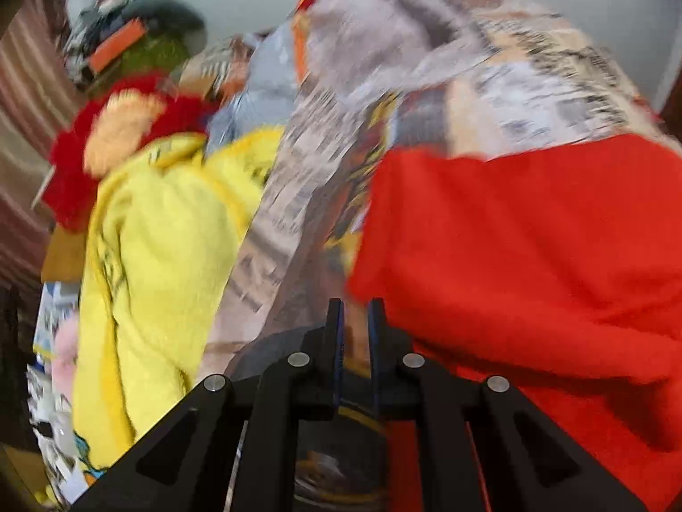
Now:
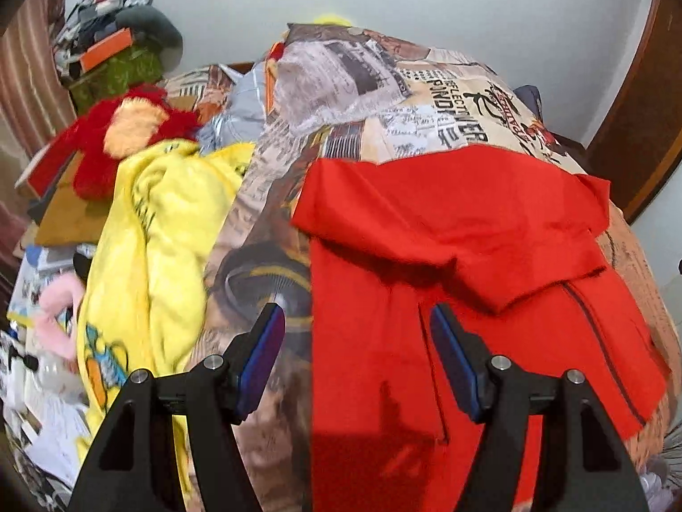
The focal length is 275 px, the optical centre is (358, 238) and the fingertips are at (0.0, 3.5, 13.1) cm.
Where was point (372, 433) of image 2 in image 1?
out of view
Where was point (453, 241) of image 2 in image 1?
[629, 320]
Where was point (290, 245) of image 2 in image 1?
[350, 346]
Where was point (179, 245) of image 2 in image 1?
[149, 346]
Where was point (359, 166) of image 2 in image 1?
[459, 167]
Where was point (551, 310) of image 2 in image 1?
out of view
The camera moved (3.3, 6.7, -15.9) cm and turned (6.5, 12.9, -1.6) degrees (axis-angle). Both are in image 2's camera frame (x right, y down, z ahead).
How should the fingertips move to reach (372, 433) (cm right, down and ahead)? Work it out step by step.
Same point in image 1: out of view, so can't triangulate
Estimated depth: about 18.0 cm
Right of the camera: about 1.2 cm
Down from the camera: about 15.7 cm
Offset = (right, down, depth) - fingertips = (1.2, 15.7, 18.0) - (0.0, 3.5, 13.1) = (1.2, 12.2, 4.9) cm
Between the fingers? no
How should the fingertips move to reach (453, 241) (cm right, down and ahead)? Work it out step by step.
Same point in image 1: (629, 320)
Lens distortion: too large to triangulate
Estimated depth: about 29.4 cm
Right of the camera: about 10.7 cm
Down from the camera: about 0.4 cm
Offset = (right, down, depth) - fingertips = (10.7, 0.4, 29.4) - (0.0, 3.5, 13.1) = (10.7, -3.1, 16.3) cm
Between the fingers? no
